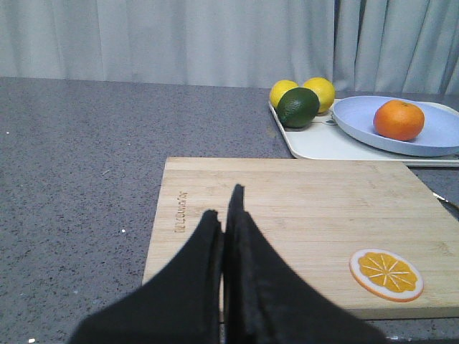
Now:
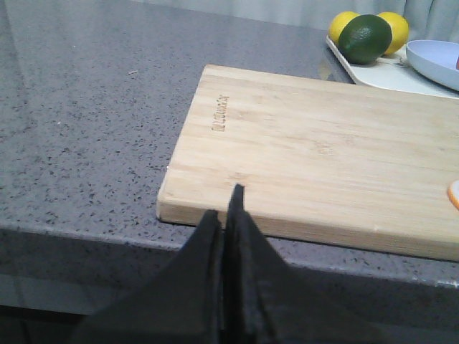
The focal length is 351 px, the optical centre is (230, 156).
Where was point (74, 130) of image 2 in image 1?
[65, 247]
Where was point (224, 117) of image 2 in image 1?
[184, 216]
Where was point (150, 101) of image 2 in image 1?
[123, 202]
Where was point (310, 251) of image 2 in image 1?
hidden
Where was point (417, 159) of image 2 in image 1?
[330, 233]
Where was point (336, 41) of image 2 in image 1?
[275, 108]
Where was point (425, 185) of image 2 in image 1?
[334, 259]
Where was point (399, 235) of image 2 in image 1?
hidden
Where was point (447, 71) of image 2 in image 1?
[362, 133]
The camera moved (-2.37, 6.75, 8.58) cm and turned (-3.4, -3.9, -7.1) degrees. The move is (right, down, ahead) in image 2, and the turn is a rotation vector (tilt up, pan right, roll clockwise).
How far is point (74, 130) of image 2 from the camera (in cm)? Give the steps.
In image 1: (65, 247)
Lens distortion: small
Without the rotation = (65, 247) rotated by (3.4, 3.9, 7.1) degrees = (87, 204)
Shift in y = 204 - 130 = 74 px
Pixels from centre = 204 - 156 = 48 px
Depth = (focal length * move down - pixels from centre * move ahead) / shift = (351 * 6.75 - 48 * 8.58) / 74 = (2369.25 - 411.84) / 74 = 1957.41 / 74 = 26.5 cm
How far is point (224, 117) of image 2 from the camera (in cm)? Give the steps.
In image 1: (184, 216)
Lens distortion: small
Without the rotation = (184, 216) rotated by (3.4, 3.9, 7.1) degrees = (203, 190)
Shift in y = 190 - 117 = 73 px
Pixels from centre = 190 - 156 = 34 px
Depth = (focal length * move down - pixels from centre * move ahead) / shift = (351 * 6.75 - 34 * 8.58) / 73 = (2369.25 - 291.72) / 73 = 2077.53 / 73 = 28.5 cm
